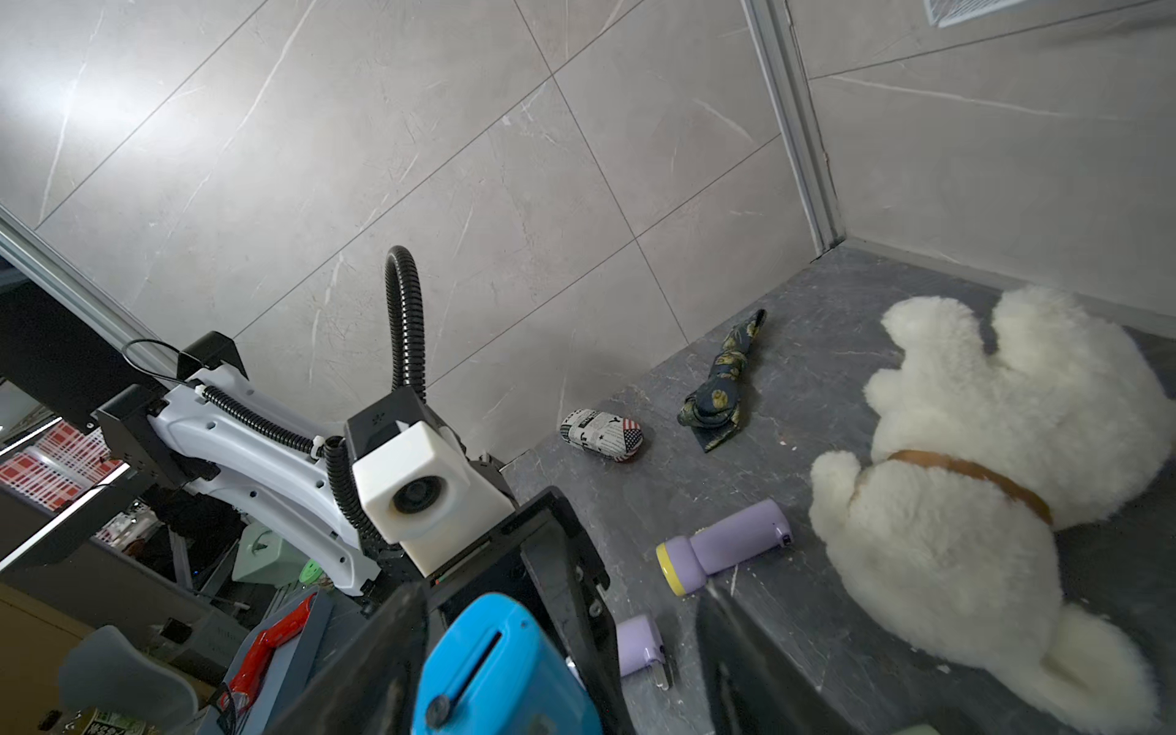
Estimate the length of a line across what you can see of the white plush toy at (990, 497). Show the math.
Physical span ~ 22.6 cm
Edge pixels: (979, 667), (1004, 294)
Span in pixels = sqrt((1004 - 979)**2 + (667 - 294)**2) = 374 px
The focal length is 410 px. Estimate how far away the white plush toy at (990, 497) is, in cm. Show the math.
Distance = focal length * physical span / span in pixels = 410 * 22.6 / 374 = 24.8 cm
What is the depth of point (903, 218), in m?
0.550
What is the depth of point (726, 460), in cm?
48.4
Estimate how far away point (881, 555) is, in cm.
25.1
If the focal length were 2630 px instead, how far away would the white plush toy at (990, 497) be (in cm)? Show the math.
Distance = focal length * physical span / span in pixels = 2630 * 22.6 / 374 = 158.9 cm
